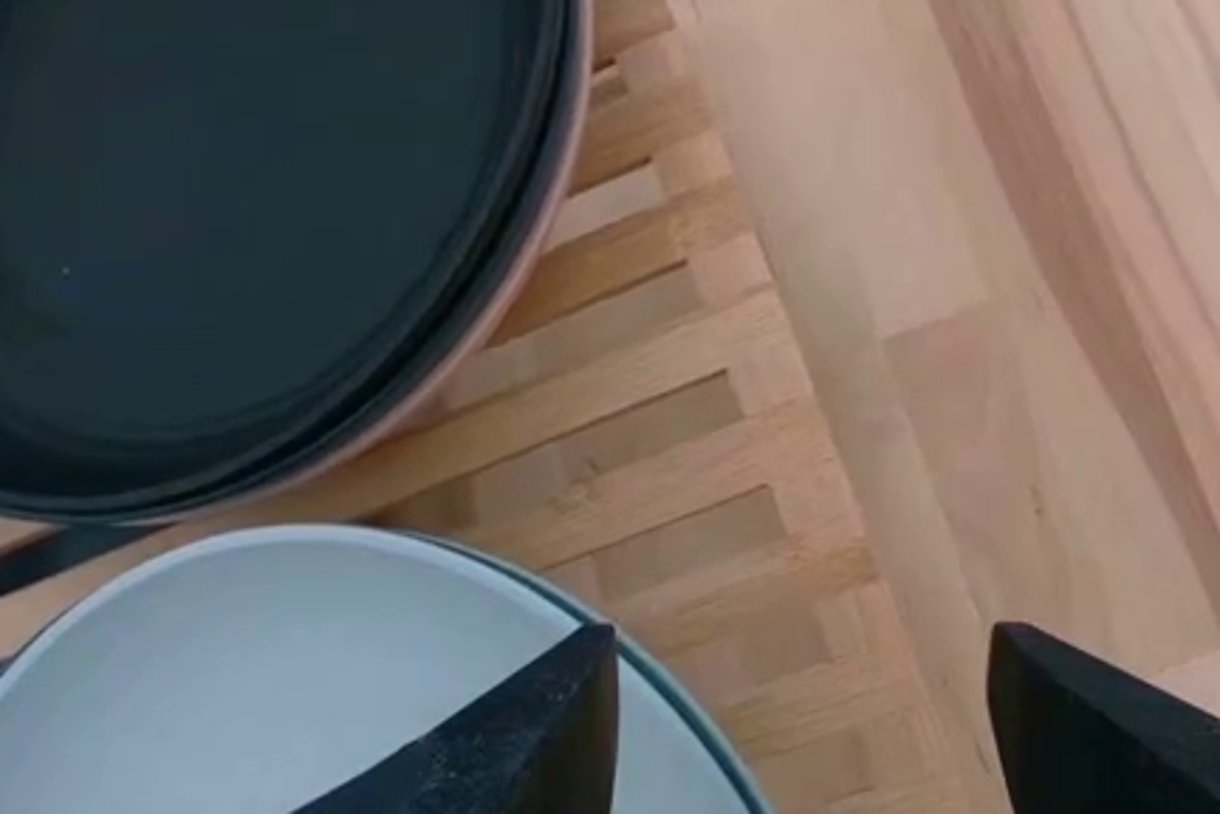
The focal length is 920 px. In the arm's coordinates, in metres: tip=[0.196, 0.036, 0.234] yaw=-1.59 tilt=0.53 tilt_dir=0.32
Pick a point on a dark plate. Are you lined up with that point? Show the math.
Dark plate: pixel (292, 128)
Going straight down, the gripper lands at: (856, 648)
Offset right in the picture ≈ -0.118 m
Offset up in the picture ≈ 0.111 m
Picture right, in the arm's axes = (cos(yaw), sin(yaw)) = (cos(-1.59), sin(-1.59)) = (-0.019, -1.000)
Picture up, in the arm's axes = (-sin(yaw), cos(yaw)) = (1.000, -0.019)
Move = offset right × picture right + offset up × picture up = -0.118 × (-0.019, -1.000) + 0.111 × (1.000, -0.019) = (0.113, 0.116) m
New position = tip + move = (0.196, 0.036) + (0.113, 0.116) = (0.309, 0.152) m
Length of the move = √(0.113² + 0.116²) = 0.162 m
Lined up (within 0.02 m)? 0.162 ≥ 0.02, so no
